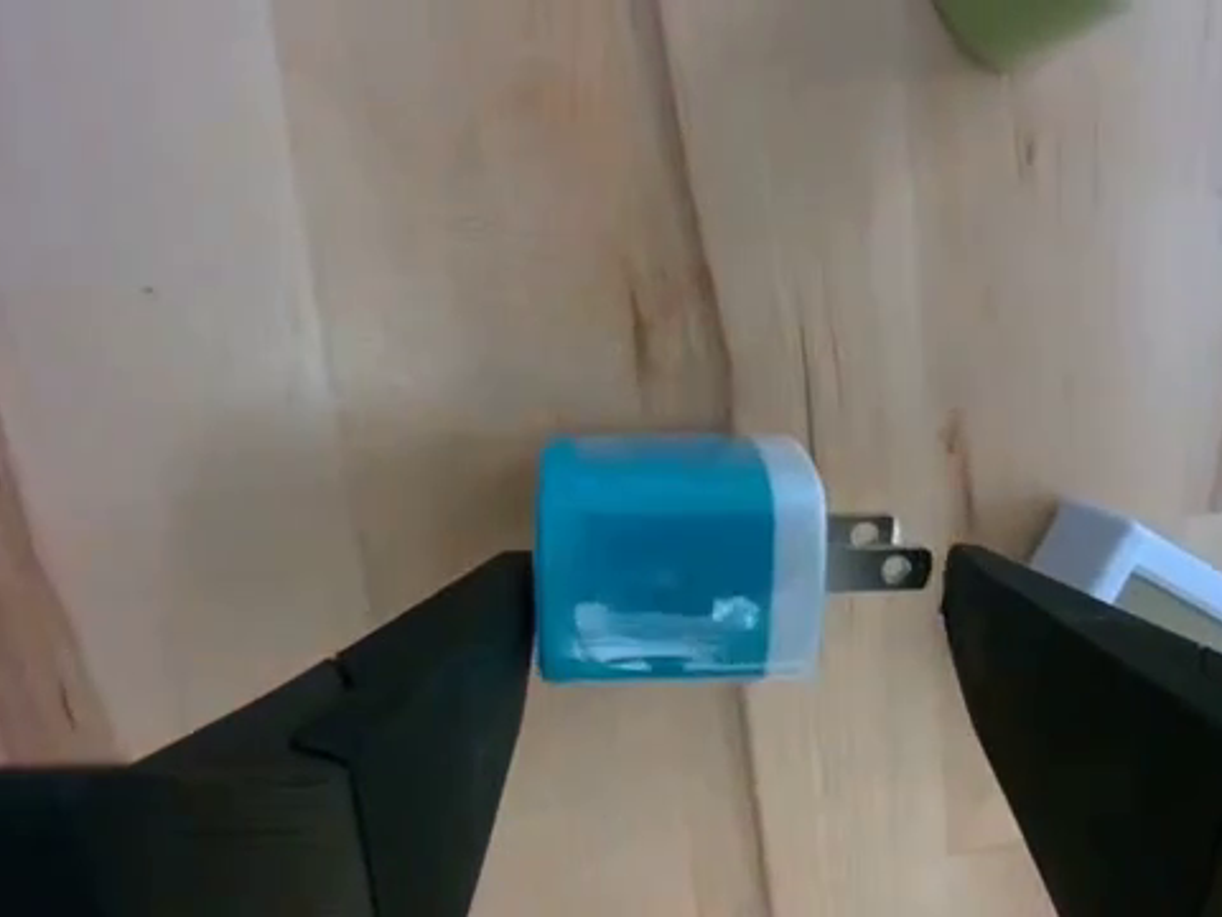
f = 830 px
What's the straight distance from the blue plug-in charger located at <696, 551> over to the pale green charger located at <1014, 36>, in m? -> 0.085 m
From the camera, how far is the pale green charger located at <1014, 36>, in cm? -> 11.6 cm
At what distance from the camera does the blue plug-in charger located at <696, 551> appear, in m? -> 0.100 m
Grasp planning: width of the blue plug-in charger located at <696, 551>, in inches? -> 1.2 in
